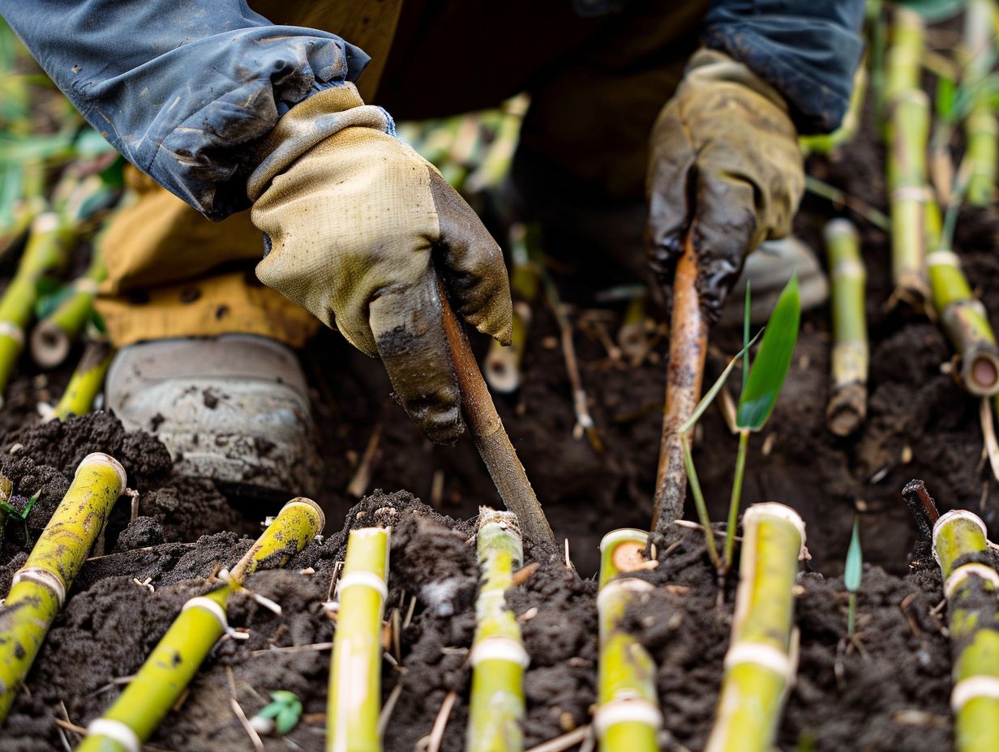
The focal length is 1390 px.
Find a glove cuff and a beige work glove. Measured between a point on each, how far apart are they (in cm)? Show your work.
Glove cuff: at (313, 131), depth ≈ 74.3 cm
Beige work glove: at (375, 247), depth ≈ 71.7 cm
Gap across the image ≈ 7.4 cm
Depth gap = 74.3 − 71.7 = 2.6 cm
Straight-line distance = √(gap across the image² + depth gap²) = √(7.4² + 2.6²) = 7.8 cm
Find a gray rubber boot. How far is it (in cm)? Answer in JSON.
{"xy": [220, 408], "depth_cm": 92.3}
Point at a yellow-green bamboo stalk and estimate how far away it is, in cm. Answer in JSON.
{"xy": [906, 158], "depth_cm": 115.5}
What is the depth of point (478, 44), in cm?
100.8
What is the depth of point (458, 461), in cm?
101.5
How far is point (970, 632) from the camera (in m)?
0.634
